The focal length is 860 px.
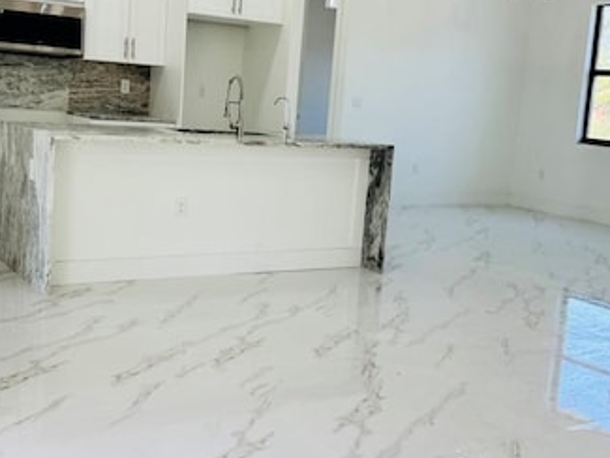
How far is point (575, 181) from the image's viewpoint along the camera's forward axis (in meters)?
9.54

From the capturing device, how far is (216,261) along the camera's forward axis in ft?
18.0

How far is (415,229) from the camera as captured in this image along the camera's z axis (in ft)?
25.7

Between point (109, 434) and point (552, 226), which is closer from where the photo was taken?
point (109, 434)

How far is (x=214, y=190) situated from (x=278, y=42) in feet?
7.21

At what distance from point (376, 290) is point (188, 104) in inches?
117

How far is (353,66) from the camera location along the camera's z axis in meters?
8.67

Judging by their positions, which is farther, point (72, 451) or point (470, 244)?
point (470, 244)

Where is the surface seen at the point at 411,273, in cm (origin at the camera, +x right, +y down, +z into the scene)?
(74, 30, 600)

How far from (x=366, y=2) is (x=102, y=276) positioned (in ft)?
15.6

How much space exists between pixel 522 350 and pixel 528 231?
4087 mm

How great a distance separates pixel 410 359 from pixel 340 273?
1.80 meters

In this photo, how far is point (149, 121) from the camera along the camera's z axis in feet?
22.8

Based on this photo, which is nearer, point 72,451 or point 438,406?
point 72,451

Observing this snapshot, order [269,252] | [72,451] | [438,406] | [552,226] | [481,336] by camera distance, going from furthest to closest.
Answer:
[552,226]
[269,252]
[481,336]
[438,406]
[72,451]

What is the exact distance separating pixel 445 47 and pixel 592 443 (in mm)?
6709

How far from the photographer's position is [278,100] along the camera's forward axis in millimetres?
6660

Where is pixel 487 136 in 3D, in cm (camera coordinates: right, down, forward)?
(210, -108, 994)

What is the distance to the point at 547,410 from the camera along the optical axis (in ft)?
11.7

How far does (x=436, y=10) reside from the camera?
362 inches

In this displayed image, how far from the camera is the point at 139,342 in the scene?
399 cm

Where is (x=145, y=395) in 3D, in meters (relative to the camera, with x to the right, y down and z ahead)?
(-0.62, 0.65, 3.35)

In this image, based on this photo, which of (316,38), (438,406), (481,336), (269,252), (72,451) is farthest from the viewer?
(316,38)
